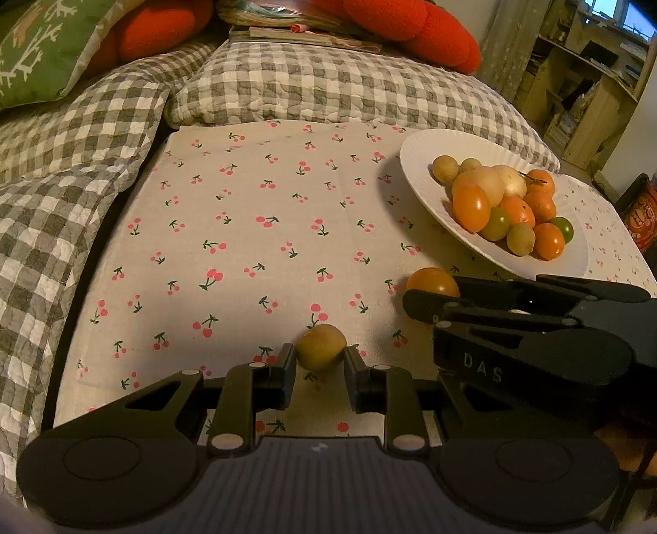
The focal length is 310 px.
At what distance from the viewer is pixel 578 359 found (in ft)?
0.235

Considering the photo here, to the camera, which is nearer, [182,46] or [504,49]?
[182,46]

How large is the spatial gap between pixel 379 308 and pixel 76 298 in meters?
0.219

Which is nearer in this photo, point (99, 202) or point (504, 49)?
point (99, 202)

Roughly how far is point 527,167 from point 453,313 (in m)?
0.275

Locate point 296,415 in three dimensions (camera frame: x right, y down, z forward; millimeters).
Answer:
(-17, 79, 151)

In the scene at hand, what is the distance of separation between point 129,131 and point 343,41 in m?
0.356

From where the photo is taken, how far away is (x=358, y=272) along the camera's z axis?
0.711 ft

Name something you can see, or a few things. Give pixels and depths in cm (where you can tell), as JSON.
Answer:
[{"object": "checked blanket", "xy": [47, 214]}, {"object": "small yellow-brown fruit", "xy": [321, 347], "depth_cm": 15.3}, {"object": "cherry-print cloth", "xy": [253, 230], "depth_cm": 22.8}]

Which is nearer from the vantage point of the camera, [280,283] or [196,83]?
[280,283]

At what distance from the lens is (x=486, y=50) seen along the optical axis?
1.582 metres

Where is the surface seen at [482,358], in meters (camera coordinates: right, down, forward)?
(0.055, 0.032, 0.096)

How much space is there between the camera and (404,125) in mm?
354

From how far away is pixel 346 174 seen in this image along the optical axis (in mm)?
284

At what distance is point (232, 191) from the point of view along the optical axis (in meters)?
0.251

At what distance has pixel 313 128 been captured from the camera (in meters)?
0.326

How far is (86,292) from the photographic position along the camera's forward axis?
174 millimetres

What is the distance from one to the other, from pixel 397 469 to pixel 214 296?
16.6 cm
